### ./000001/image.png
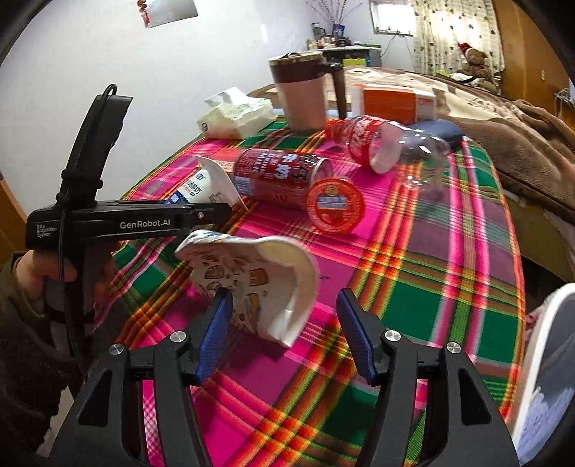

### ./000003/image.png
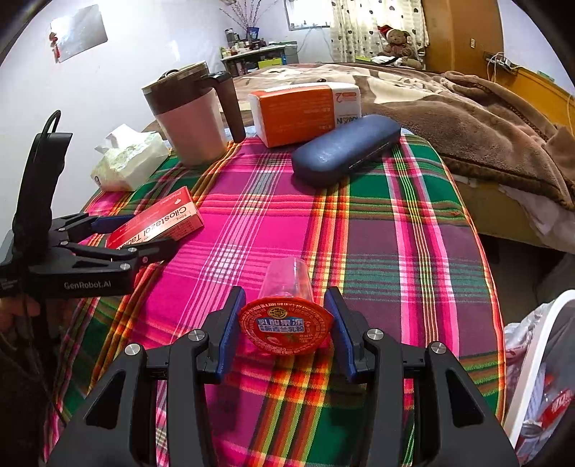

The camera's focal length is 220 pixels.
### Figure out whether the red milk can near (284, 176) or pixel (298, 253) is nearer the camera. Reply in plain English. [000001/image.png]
Closer: pixel (298, 253)

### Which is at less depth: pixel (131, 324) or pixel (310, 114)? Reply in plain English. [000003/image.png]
Pixel (131, 324) is nearer the lens.

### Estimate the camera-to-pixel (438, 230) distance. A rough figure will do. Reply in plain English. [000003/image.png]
Roughly 14 centimetres.

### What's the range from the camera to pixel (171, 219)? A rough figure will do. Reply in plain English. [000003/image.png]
Somewhere near 17 centimetres.

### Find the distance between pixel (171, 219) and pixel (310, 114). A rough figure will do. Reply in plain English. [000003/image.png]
Just about 19 centimetres.

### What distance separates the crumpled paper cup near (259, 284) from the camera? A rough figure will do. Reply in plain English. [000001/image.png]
Estimated at 12 centimetres.

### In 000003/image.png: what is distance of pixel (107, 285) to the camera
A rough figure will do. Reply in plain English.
Estimated at 10 centimetres.

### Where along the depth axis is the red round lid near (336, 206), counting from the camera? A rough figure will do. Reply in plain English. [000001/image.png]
Maybe 16 centimetres.

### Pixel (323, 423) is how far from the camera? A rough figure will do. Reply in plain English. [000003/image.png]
It's roughly 8 centimetres from the lens.

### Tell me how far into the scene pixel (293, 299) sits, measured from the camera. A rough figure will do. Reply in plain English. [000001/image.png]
11 centimetres.

